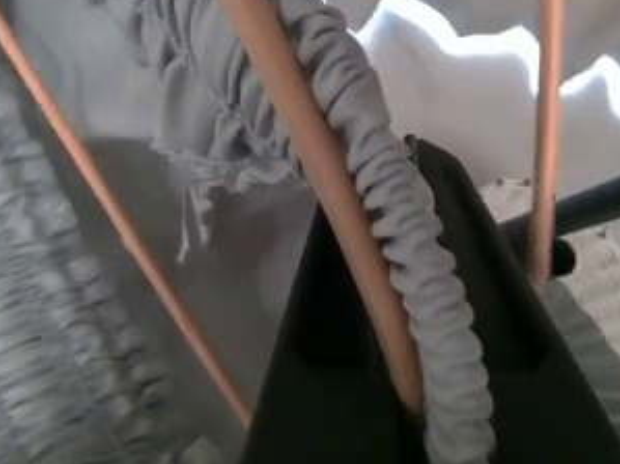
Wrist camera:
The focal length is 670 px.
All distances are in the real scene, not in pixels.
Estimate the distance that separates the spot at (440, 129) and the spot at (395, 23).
0.220 m.
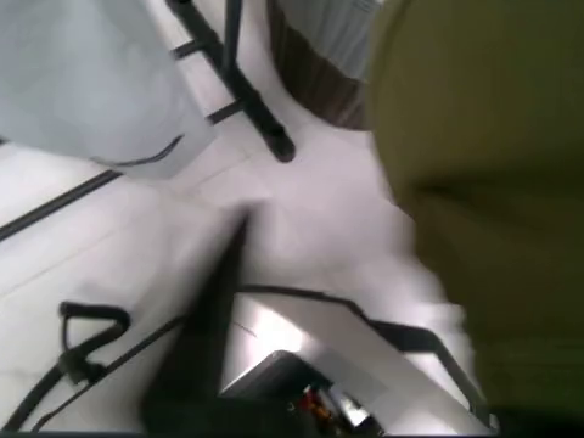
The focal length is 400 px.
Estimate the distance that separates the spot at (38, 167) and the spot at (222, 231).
0.322 m.
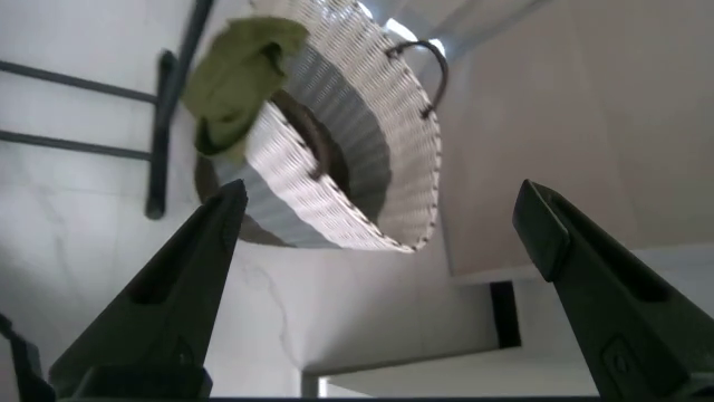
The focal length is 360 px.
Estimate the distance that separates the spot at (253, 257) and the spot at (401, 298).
0.481 m.
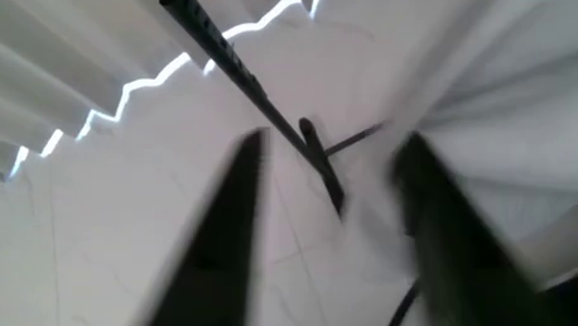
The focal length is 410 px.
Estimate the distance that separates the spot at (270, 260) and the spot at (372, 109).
0.509 m.
